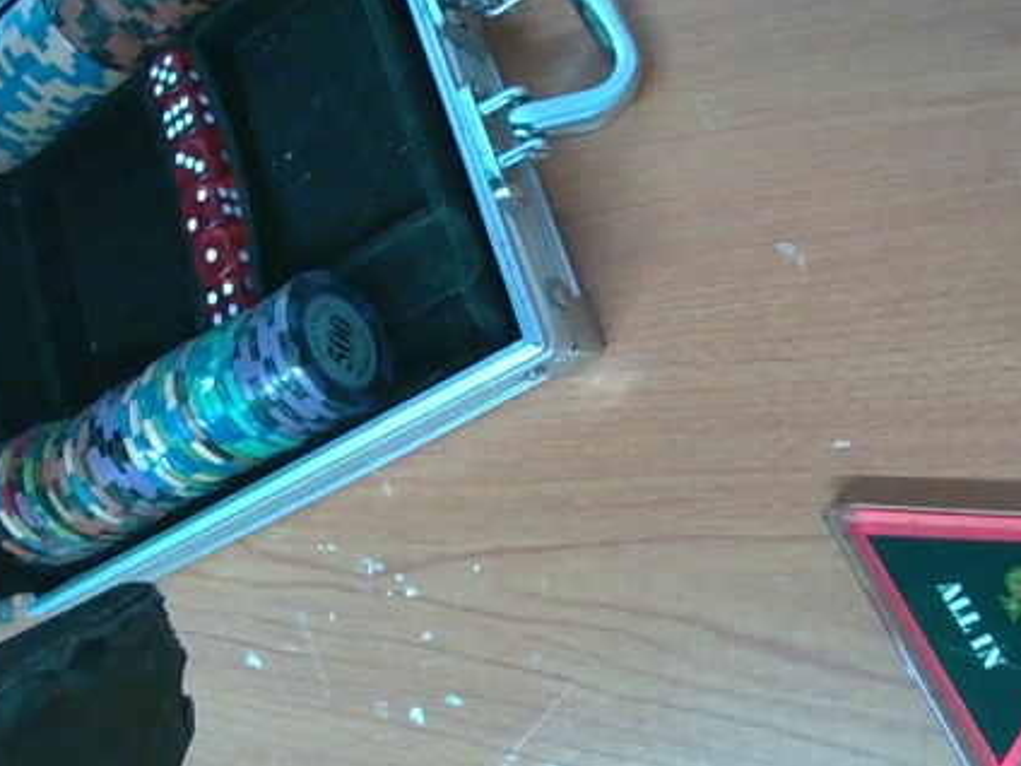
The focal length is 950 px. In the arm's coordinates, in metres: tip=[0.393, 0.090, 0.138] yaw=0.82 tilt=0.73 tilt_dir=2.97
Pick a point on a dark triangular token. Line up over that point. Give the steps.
Dark triangular token: at (986, 598)
Spot straight below the gripper: (890, 520)
Error right in the picture ≈ 0.019 m
Error up in the picture ≈ -0.015 m
Picture right, in the arm's axes = (cos(yaw), sin(yaw)) = (cos(0.82), sin(0.82)) = (0.682, 0.731)
Picture up, in the arm's axes = (-sin(yaw), cos(yaw)) = (-0.731, 0.682)
Move = error right · picture right + error up · picture up = 0.019 · (0.682, 0.731) + (-0.015) · (-0.731, 0.682) = (0.024, 0.004) m
Goal = tip + move = (0.393, 0.090) + (0.024, 0.004) = (0.417, 0.094) m
Distance to move = √(0.024² + 0.004²) = 0.024 m
Lined up before moving (within 0.02 m)? 0.024 ≥ 0.02, so no
